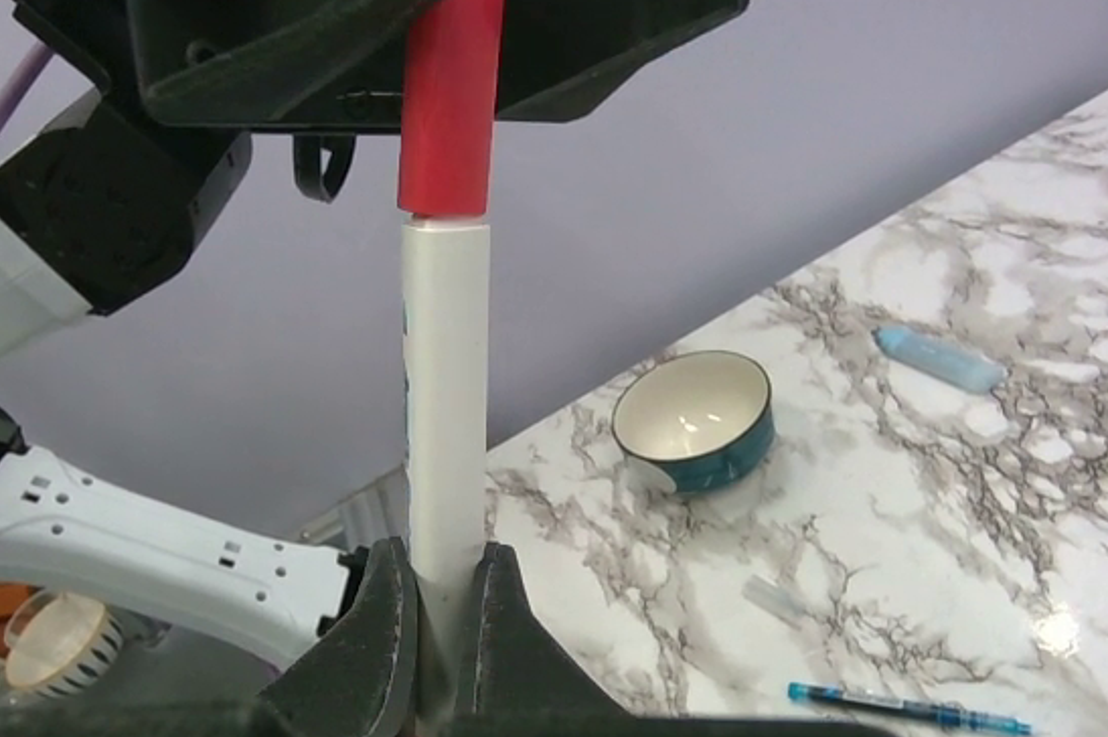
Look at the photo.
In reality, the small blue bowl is 0.107m wide.
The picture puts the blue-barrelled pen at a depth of 0.407m.
